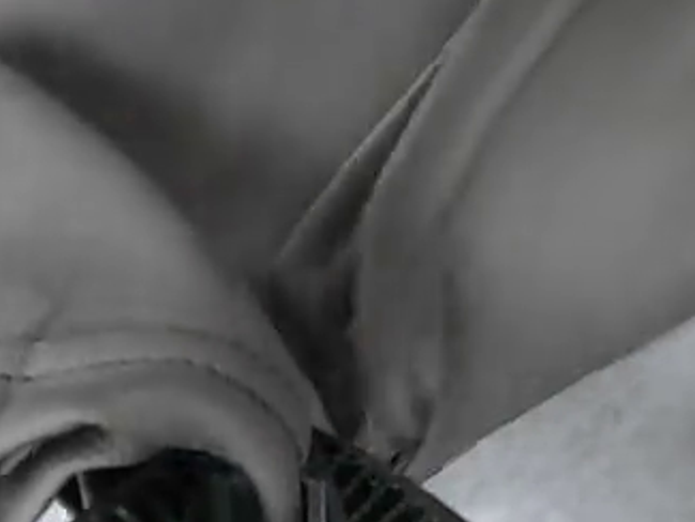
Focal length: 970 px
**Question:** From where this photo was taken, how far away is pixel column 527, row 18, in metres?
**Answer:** I'd estimate 0.196 metres.

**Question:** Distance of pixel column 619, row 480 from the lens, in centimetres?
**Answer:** That's 23.7 centimetres.

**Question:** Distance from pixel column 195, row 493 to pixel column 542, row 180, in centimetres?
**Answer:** About 11.8 centimetres apart.

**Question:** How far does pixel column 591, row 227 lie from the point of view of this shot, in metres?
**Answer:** Depth: 0.208 metres.

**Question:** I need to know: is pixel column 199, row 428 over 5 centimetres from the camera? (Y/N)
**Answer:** Y

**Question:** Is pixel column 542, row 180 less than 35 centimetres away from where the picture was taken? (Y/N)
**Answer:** Y

